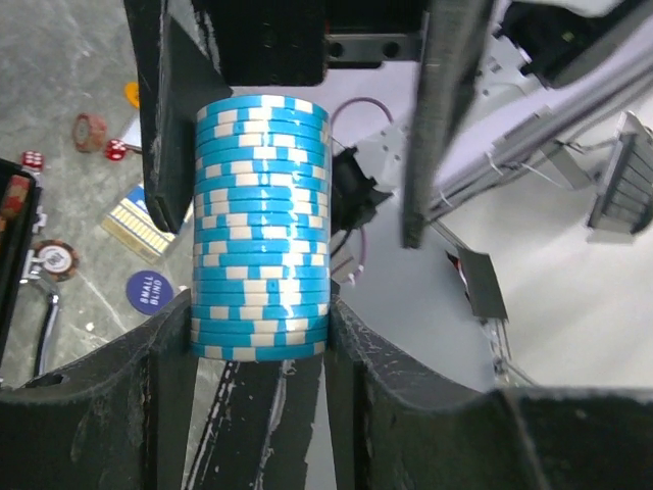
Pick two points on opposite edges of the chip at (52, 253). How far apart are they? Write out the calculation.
True size: about 4.0 cm
Opposite edges: (41, 241), (73, 274)
Size in the image = sqrt((73 - 41)^2 + (274 - 241)^2) = 46 px
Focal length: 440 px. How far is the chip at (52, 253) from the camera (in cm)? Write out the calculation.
Depth = focal length * true size / size in the image = 440 * 4.0 / 46 = 38.3 cm
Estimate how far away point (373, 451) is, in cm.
6.8
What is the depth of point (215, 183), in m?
0.115
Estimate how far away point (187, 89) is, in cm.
12.2
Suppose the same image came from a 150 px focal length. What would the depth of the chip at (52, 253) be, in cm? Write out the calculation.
Depth = focal length * true size / size in the image = 150 * 4.0 / 46 = 13.0 cm
